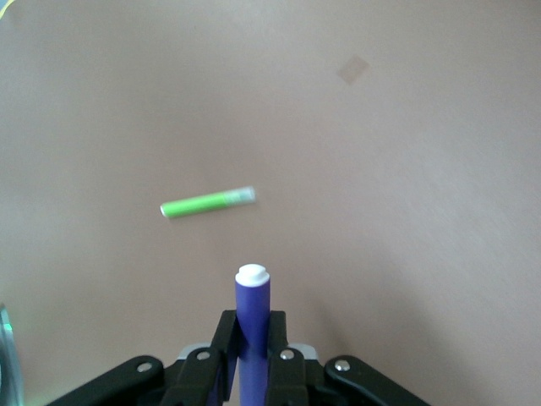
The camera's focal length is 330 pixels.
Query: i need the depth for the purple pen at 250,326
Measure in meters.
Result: The camera is 0.145 meters from the purple pen at 250,326.
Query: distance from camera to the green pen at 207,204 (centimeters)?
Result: The depth is 39.9 centimeters.
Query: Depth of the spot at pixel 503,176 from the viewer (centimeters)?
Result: The depth is 28.2 centimeters.
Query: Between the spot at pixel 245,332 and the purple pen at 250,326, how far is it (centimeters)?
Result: Approximately 0.5 centimeters.
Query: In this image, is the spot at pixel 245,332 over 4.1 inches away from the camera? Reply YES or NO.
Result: YES
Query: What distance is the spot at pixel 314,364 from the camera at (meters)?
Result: It's about 0.120 meters away.
